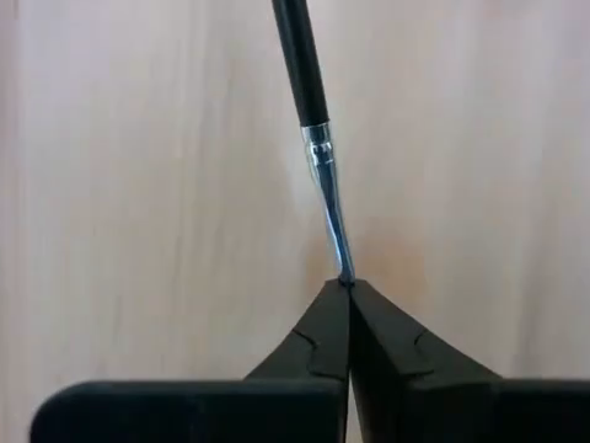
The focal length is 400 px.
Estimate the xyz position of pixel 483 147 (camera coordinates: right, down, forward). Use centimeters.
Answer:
(6.2, -2.5, 12.9)

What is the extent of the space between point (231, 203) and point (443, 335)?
87 millimetres

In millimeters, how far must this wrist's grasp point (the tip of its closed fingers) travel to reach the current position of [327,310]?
26

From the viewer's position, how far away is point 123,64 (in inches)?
4.42

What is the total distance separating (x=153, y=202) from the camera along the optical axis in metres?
0.119

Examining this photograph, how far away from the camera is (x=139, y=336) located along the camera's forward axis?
125 mm

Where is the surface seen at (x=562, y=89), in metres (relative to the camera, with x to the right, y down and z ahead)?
(0.089, -0.044, 0.129)

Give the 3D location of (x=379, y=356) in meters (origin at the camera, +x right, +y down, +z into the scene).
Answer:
(0.015, 0.024, 0.071)

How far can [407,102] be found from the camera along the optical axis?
0.123 meters

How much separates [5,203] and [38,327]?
3.8 cm

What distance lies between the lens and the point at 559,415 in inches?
1.36

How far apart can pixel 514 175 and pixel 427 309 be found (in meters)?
0.054

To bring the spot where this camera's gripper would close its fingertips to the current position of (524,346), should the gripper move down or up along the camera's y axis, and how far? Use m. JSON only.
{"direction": "down", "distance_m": 0.026}

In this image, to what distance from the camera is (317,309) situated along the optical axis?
0.278 feet

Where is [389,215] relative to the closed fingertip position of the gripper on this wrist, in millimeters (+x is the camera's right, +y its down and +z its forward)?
(16, -22, 20)

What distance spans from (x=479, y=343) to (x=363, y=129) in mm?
88

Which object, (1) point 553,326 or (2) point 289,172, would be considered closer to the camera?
(2) point 289,172

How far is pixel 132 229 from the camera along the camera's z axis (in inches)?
4.71

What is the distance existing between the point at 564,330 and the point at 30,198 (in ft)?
0.608

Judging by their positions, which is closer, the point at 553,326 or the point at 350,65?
the point at 350,65

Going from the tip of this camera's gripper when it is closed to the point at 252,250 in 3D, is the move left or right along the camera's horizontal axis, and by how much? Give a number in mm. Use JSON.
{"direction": "left", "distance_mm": 27}

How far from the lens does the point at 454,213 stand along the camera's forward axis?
0.430 ft

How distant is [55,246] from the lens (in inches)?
4.64

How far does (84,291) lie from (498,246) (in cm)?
13.5
